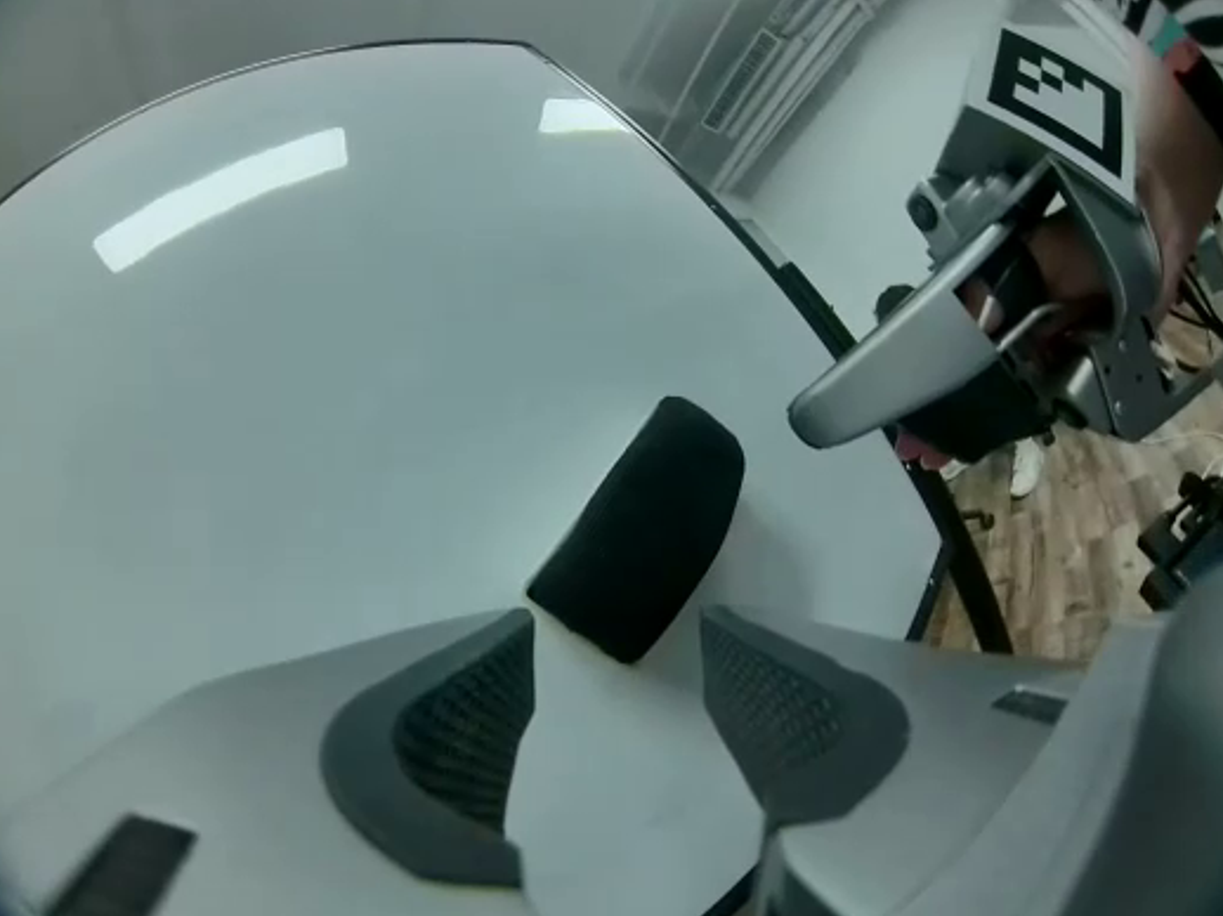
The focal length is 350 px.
| the eraser @ (641, 530) span across | 52 mm |
| 3D dist the eraser @ (641, 530) to the whiteboard @ (293, 374) | 169 mm |
| the whiteboard @ (293, 374) distance from viewpoint | 128 mm |
